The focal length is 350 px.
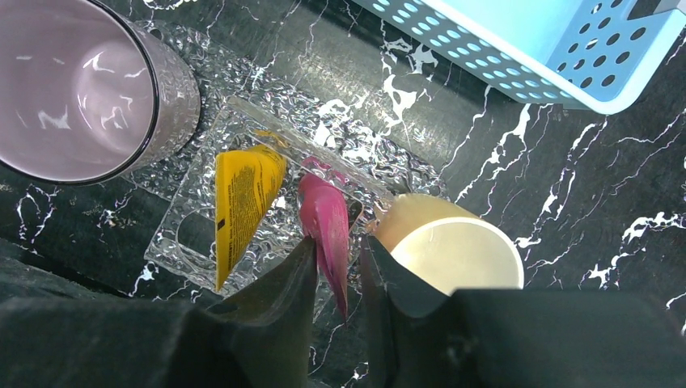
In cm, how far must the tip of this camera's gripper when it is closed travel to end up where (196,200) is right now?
13.5

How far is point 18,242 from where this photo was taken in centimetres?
25.7

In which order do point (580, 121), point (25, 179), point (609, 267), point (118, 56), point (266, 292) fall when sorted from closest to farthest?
point (266, 292) → point (118, 56) → point (25, 179) → point (580, 121) → point (609, 267)

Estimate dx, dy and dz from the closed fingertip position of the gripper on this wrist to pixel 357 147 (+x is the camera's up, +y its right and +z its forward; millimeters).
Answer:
(56, 18, 119)

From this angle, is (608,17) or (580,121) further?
(580,121)

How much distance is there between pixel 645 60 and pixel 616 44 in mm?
28

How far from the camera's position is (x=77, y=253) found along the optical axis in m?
0.263

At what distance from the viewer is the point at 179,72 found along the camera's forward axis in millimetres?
201

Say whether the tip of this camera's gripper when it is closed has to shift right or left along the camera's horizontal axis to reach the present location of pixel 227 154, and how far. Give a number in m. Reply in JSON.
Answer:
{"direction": "left", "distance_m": 0.030}

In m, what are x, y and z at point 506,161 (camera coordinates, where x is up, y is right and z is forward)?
(0.030, 0.132, 0.284)

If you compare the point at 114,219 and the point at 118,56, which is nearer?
the point at 118,56

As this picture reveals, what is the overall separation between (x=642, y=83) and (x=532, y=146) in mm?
93

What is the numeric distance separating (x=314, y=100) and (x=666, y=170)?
1.011ft

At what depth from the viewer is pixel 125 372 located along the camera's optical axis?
0.030m

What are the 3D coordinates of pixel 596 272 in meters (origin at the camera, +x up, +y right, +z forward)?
(-0.068, 0.230, 0.316)

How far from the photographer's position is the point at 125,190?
257 mm

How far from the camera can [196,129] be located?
0.825 ft

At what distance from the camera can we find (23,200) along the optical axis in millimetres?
251

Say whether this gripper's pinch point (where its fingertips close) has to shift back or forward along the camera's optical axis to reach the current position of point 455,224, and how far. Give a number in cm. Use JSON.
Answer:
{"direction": "forward", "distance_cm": 2.7}

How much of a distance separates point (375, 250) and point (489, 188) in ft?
0.659

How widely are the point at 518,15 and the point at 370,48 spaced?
0.373ft

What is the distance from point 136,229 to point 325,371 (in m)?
0.197

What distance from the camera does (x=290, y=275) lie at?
99 mm

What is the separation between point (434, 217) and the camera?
177mm

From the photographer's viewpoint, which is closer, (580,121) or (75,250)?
(75,250)

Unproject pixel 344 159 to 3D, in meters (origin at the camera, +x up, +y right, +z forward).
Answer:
(0.029, 0.000, 0.269)

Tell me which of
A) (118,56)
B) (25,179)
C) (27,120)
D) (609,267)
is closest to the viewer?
(27,120)
